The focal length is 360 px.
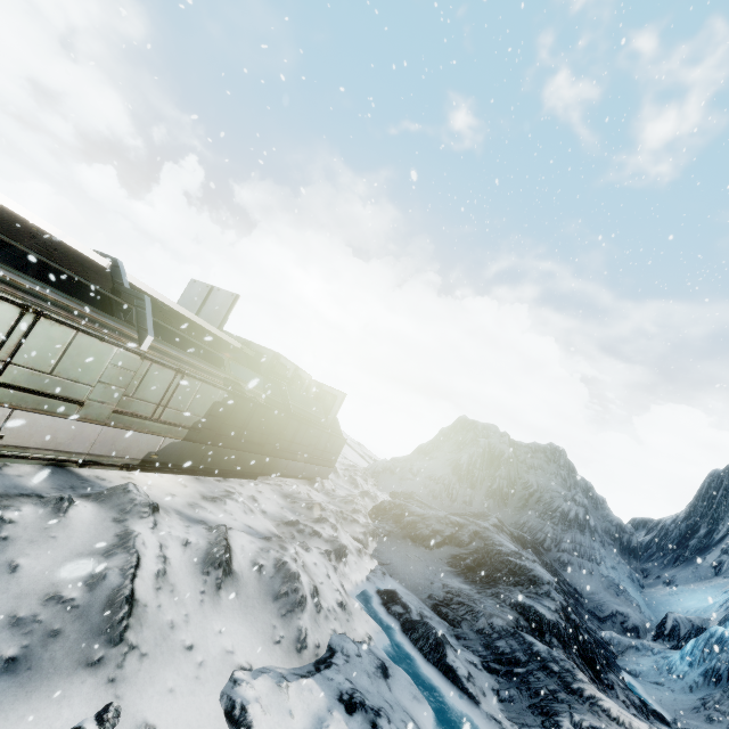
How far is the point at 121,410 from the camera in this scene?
8.67 m

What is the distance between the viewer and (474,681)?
8875 mm

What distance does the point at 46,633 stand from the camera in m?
4.51

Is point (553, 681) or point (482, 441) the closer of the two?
point (553, 681)

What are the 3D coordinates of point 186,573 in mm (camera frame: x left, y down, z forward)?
(3236, 3795, 6617)

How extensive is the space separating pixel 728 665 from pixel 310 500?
57.5 feet

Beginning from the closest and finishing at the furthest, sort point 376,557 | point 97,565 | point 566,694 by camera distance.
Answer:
point 97,565 < point 566,694 < point 376,557

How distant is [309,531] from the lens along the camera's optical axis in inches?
460

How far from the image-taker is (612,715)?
8281mm

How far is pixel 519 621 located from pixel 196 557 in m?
10.8

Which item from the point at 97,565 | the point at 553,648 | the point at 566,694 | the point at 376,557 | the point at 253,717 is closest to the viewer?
the point at 253,717

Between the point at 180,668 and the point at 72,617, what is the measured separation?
5.31 ft

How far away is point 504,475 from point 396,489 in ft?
33.3

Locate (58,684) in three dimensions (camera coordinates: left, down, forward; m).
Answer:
(3.52, 3.68, 4.20)

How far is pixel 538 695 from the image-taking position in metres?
8.82

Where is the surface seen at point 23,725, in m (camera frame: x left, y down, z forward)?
(3.52, 3.72, 3.76)

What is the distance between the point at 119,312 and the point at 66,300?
7.15 ft

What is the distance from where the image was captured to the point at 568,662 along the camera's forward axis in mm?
9641

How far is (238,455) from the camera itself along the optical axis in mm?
13148

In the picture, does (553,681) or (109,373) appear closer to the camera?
(109,373)

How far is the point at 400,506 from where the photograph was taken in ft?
69.6

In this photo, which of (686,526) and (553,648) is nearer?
(553,648)

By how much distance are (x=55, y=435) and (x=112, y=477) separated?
1.66m
